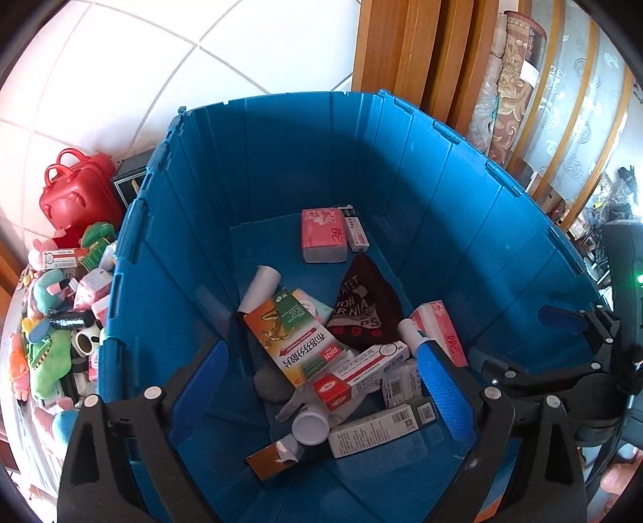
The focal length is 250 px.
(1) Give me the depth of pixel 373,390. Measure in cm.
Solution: 32.0 cm
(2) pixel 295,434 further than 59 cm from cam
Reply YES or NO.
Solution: NO
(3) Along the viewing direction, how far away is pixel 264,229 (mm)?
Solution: 538 mm
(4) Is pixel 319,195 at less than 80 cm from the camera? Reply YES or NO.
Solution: YES
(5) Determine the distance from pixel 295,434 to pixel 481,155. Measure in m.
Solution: 0.416 m
